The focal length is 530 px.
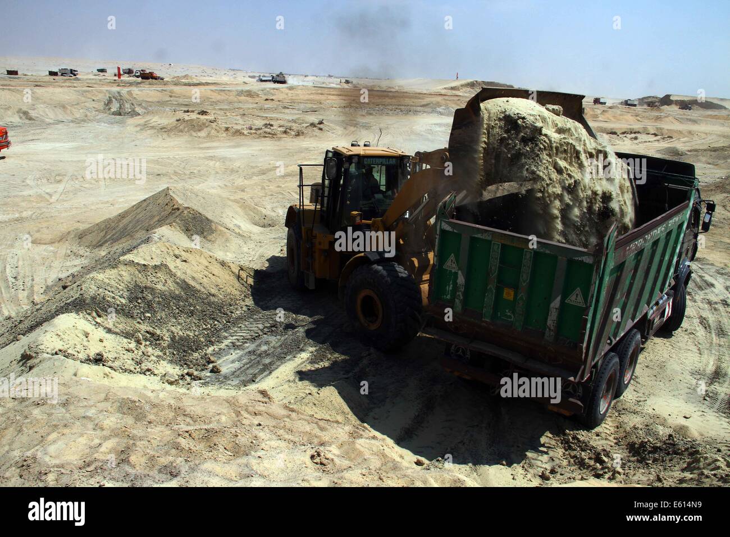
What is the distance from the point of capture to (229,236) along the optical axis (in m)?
13.2

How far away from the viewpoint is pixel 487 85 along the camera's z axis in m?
77.2

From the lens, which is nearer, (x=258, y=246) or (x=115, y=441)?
(x=115, y=441)

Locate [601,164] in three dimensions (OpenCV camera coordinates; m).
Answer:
(3.02, -1.33, 6.83)

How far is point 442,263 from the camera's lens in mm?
6297

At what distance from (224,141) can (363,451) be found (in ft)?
83.3

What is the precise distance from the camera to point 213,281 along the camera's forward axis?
9.90 m

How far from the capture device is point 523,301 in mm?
5625

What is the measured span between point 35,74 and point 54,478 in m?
71.3

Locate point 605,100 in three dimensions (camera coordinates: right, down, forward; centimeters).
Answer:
(3292, -2293, 7294)

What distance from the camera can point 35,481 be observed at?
414 centimetres

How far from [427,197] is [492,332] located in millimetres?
2343

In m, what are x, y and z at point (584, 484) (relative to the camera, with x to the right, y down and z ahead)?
(2.10, 2.07, 5.12)

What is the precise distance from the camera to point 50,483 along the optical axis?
13.5 feet

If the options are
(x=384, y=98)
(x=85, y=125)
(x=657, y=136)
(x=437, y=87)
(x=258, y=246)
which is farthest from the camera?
(x=437, y=87)

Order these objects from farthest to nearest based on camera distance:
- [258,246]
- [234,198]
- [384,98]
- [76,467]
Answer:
1. [384,98]
2. [234,198]
3. [258,246]
4. [76,467]

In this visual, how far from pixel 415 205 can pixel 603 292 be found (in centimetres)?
317

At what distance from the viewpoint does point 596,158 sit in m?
6.83

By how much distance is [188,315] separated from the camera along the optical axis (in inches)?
342

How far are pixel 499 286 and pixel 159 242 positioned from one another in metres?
6.70

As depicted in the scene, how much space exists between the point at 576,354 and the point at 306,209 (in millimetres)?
6006
